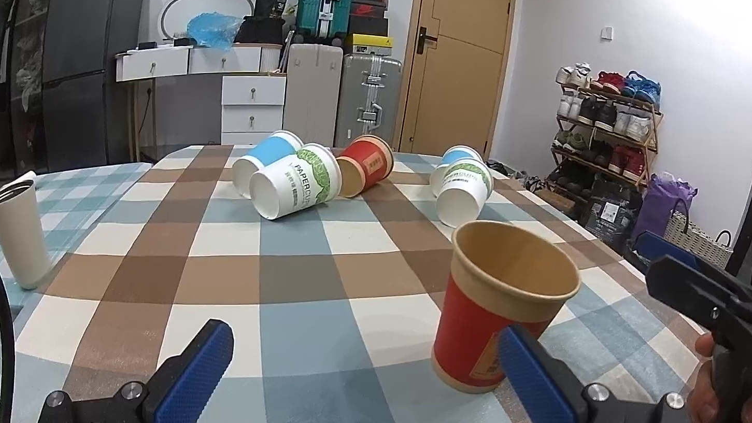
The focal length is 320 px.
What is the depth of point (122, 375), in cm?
13.2
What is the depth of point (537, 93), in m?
2.122
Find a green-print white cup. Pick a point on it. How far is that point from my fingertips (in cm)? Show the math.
Where the fingertips would meet: pixel (365, 314), depth ≈ 13.1 cm
Green-print white cup: pixel (302, 180), depth ≈ 32.4 cm
Forward = object depth - fingertip depth = 32.4 - 13.1 = 19.3 cm
Right of the fingertips ≈ -6.6 cm
Down from the fingertips ≈ -8.8 cm
Total distance = √(forward² + right² + down²) = √(19.3² + (-6.6)² + (-8.8)²) = 22.2 cm
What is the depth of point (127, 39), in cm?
126.8
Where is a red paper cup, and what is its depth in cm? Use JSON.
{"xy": [501, 262], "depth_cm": 18.5}
